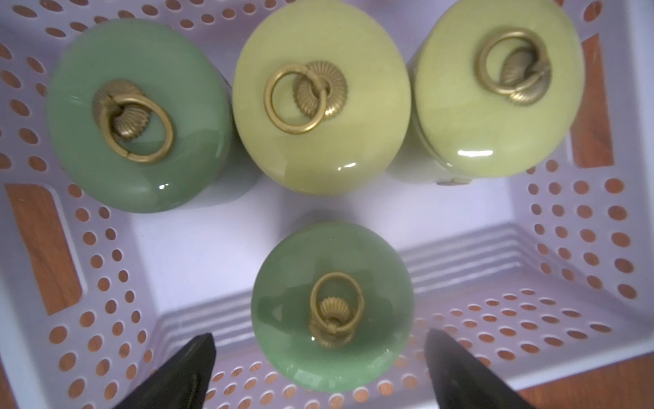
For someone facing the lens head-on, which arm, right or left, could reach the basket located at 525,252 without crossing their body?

Left

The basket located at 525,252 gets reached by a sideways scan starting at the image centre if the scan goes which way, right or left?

Right

